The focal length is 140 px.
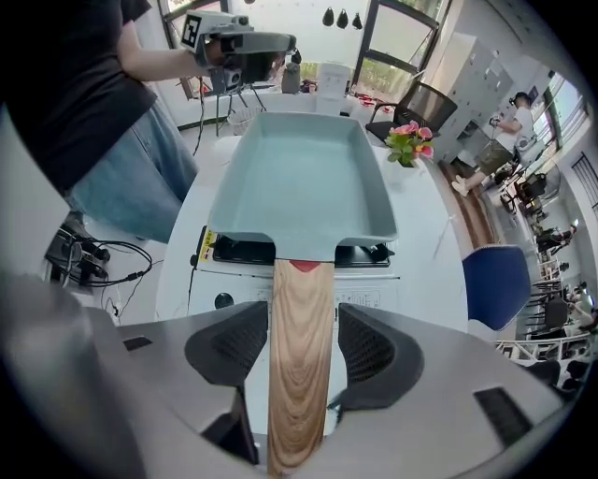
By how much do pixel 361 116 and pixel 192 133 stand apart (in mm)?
2458

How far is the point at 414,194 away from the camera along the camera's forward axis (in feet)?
1.001

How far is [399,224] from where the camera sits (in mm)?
272

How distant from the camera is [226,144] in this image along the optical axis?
34.6 cm

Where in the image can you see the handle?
(300,309)

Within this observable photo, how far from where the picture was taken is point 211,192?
0.276 metres

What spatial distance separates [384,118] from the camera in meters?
1.229

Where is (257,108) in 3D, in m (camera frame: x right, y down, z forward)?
(-0.482, -1.441, 1.272)

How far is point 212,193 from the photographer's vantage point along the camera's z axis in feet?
0.902

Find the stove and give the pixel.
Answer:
(233,250)

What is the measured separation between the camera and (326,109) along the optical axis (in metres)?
1.405

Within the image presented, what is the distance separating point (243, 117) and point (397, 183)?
180.4 centimetres

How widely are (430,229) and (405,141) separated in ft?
0.684

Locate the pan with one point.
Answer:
(304, 182)

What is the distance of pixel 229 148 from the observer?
1.106 ft

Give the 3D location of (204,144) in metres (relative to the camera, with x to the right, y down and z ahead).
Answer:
(-1.320, -1.250, 1.548)

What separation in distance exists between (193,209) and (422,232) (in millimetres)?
510
